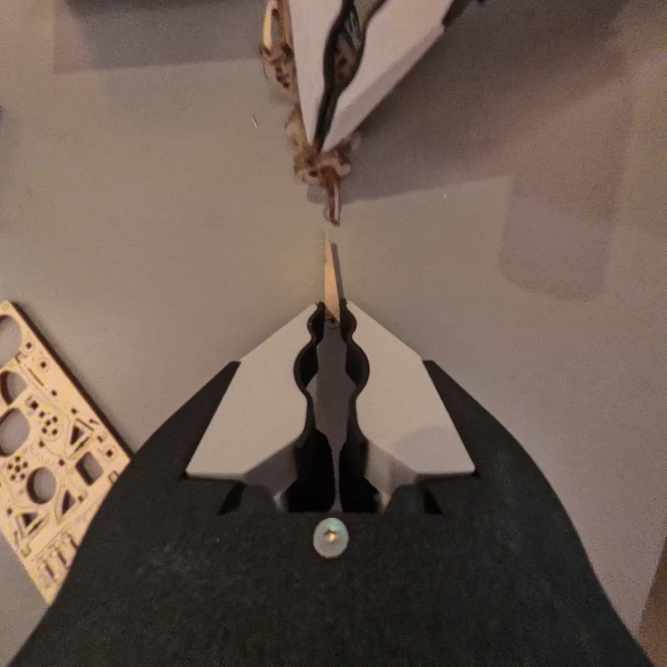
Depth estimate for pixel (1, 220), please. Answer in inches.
About 8.0 inches
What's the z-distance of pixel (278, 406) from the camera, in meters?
About 0.080 meters
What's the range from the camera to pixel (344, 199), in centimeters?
About 16.8 centimeters
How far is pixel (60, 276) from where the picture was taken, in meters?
About 0.191 meters
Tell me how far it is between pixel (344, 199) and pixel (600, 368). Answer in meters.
About 0.158 meters
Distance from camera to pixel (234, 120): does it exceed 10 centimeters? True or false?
True
